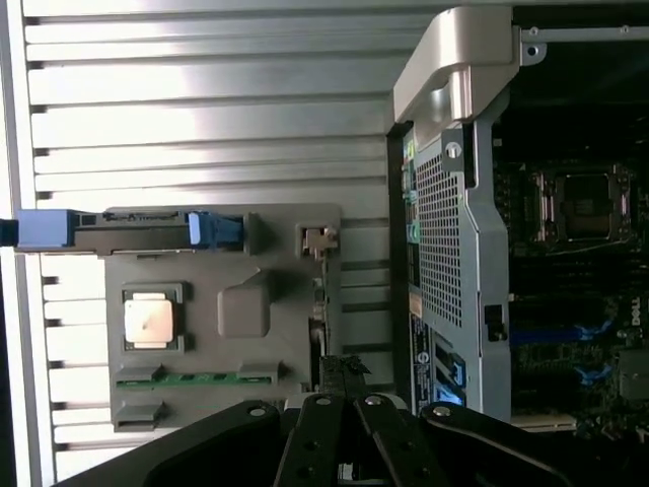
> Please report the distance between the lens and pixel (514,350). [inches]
That's 14.5 in.
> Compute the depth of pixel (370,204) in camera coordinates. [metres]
Maybe 0.379 m.
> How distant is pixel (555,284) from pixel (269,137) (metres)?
It comes to 0.298 m.
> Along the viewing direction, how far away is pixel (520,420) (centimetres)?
Pixel (520,420) sits about 35.9 cm away.
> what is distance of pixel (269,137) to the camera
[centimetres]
Its depth is about 37.5 cm.
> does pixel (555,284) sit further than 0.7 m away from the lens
No
